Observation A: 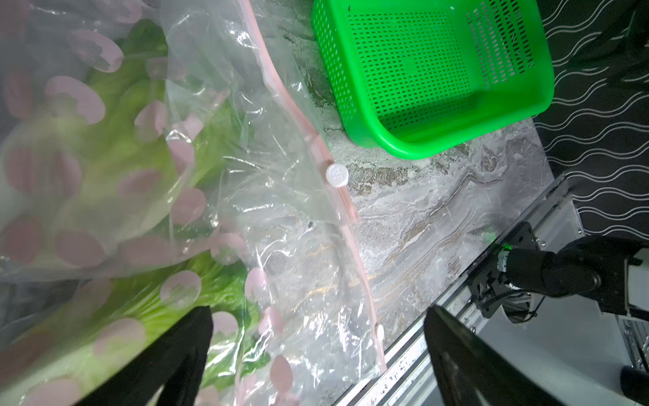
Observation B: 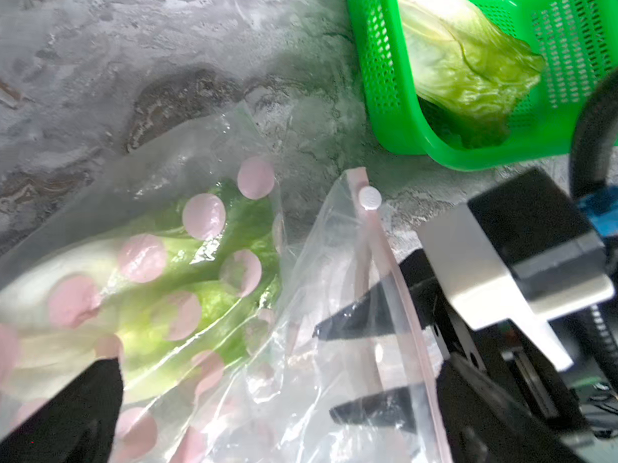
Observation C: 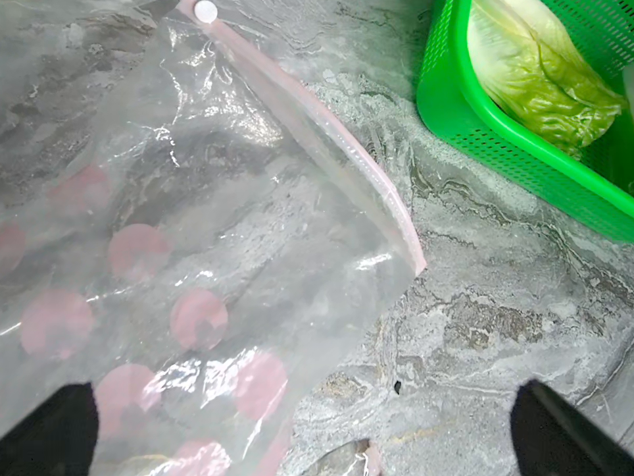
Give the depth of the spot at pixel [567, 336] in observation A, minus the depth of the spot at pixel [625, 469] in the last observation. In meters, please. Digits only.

0.385

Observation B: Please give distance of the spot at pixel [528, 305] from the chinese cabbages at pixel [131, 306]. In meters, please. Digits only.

0.206

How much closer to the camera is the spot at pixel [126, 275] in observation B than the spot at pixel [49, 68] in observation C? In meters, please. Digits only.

0.064

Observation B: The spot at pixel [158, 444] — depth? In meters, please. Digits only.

0.213

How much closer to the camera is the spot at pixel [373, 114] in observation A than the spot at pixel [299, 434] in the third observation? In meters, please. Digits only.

0.099

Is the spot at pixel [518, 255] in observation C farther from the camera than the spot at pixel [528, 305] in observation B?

Yep.

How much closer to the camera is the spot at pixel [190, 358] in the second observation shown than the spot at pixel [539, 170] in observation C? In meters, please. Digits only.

0.179

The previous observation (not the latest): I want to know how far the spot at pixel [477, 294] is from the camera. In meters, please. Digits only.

0.119

